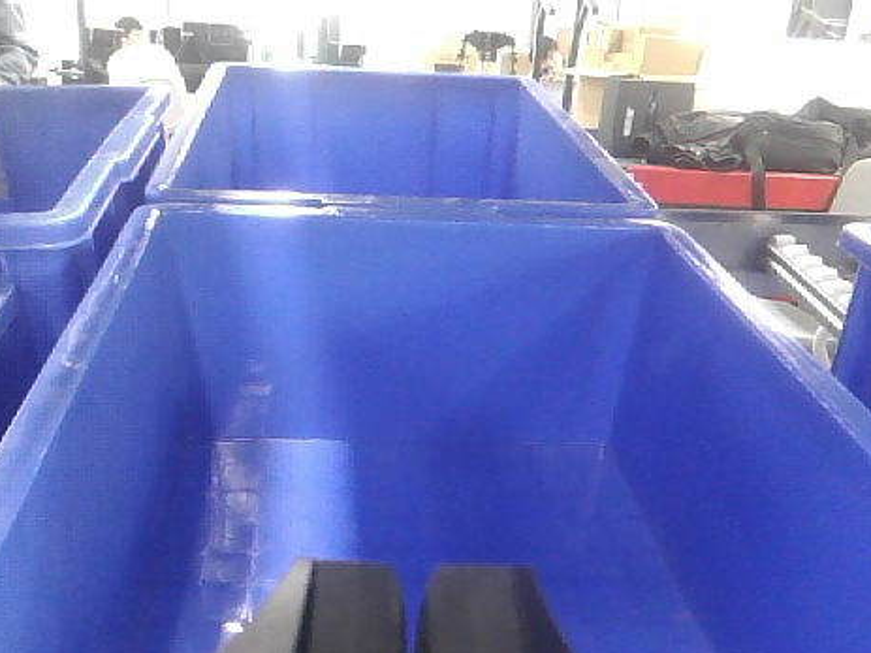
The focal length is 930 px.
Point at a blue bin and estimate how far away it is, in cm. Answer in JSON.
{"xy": [307, 136], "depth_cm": 100.9}
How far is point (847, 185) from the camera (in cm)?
249.1
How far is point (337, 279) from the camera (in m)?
0.606
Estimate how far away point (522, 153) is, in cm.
97.8
